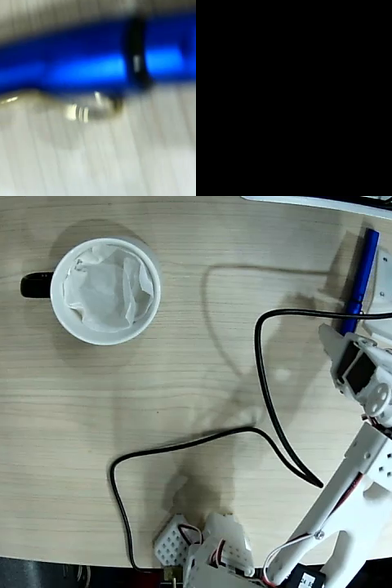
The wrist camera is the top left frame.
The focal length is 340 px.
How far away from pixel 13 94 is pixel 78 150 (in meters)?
0.016

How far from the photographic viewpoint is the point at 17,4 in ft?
0.232

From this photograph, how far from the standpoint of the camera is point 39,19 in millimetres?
66

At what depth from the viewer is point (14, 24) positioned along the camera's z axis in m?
0.072

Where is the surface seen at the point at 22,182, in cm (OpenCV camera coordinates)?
(-1.8, 1.9, 7.4)

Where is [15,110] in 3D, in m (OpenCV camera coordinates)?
(-0.019, 0.003, 0.074)

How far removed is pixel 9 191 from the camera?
7.8 centimetres

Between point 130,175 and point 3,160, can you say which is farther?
point 3,160

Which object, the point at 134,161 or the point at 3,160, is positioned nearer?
the point at 134,161

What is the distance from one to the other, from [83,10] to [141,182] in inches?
1.24

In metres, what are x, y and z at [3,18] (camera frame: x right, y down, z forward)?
(-0.023, -0.019, 0.074)

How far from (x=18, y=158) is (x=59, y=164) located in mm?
14

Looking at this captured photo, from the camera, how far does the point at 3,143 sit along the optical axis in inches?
3.08

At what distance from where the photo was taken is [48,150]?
6.8 cm

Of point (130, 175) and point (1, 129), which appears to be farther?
point (1, 129)

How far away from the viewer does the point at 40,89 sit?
0.176ft

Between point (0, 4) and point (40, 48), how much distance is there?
32 millimetres

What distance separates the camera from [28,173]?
0.072m

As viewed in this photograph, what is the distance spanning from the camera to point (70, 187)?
6.4 cm
